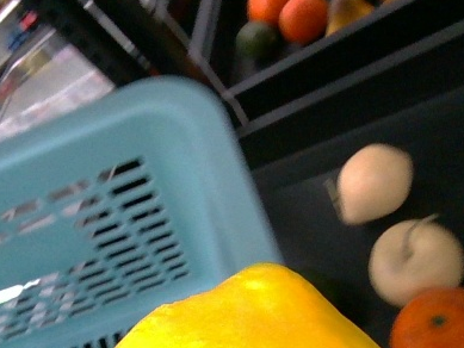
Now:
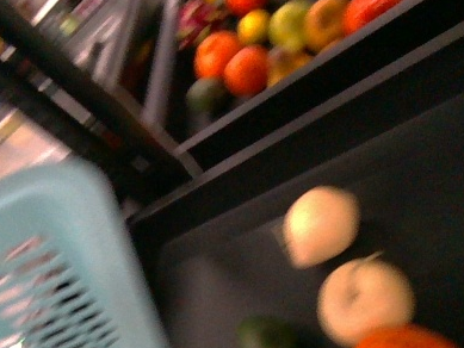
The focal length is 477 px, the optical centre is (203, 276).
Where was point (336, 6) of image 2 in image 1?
out of view
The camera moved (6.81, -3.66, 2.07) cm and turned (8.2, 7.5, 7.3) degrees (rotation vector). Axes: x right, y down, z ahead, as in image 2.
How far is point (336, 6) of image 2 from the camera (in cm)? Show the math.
Match in image 1: out of view, so can't triangulate
Depth ~ 75.9 cm
